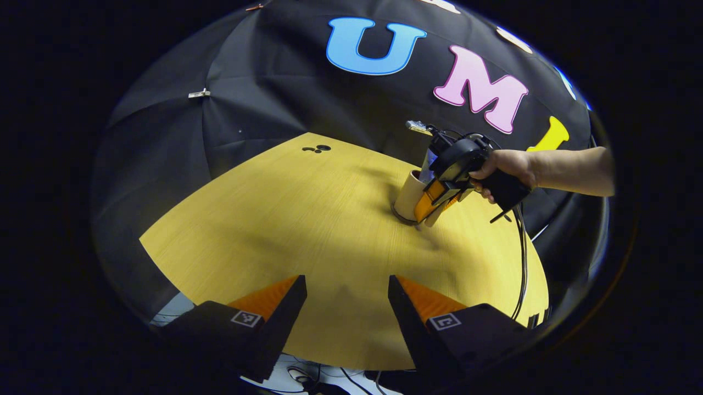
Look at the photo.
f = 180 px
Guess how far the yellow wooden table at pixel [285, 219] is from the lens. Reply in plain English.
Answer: The yellow wooden table at pixel [285, 219] is at a depth of 29.6 cm.
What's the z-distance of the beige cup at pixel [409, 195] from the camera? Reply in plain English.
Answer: The depth of the beige cup at pixel [409, 195] is 34.9 cm.
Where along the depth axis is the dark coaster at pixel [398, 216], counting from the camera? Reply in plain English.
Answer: The dark coaster at pixel [398, 216] is at a depth of 38.3 cm.
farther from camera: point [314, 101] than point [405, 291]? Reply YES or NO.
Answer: YES
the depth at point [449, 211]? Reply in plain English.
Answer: From the lens, point [449, 211] is about 46.2 cm away.
